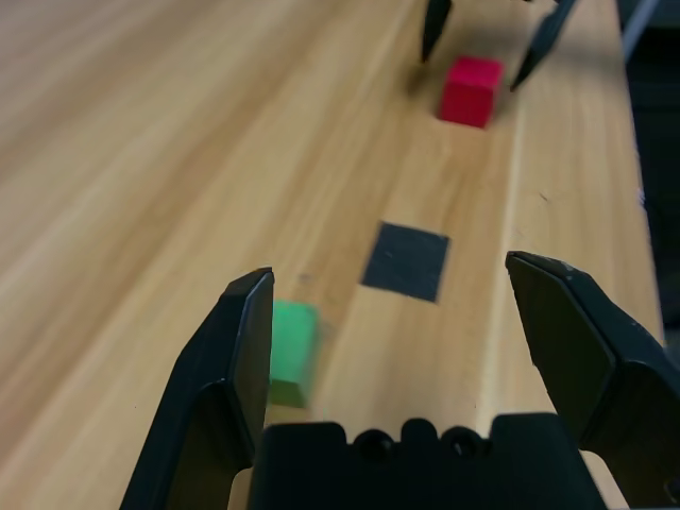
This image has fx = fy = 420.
check: width of the red block at pixel x=473, y=80 < 7.6 cm? True or false?
true
ok so the red block at pixel x=473, y=80 and the green block at pixel x=293, y=328, which one is further away from the camera in this shot
the red block
